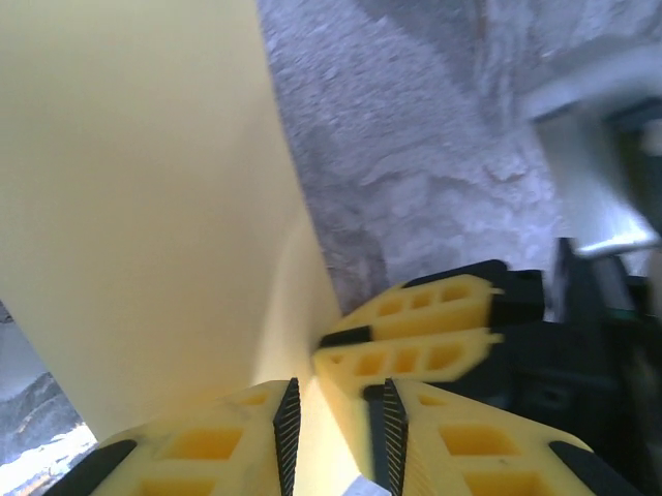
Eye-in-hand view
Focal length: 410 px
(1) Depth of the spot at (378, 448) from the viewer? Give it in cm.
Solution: About 11.4 centimetres.
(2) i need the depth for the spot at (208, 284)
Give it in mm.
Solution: I'd estimate 119 millimetres.
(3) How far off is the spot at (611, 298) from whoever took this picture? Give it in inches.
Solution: The depth is 4.4 inches.
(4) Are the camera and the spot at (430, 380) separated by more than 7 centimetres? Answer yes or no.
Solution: yes
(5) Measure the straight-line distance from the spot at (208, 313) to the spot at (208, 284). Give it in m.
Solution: They're about 0.009 metres apart.
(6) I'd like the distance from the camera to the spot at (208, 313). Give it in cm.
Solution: Its depth is about 12.1 centimetres.
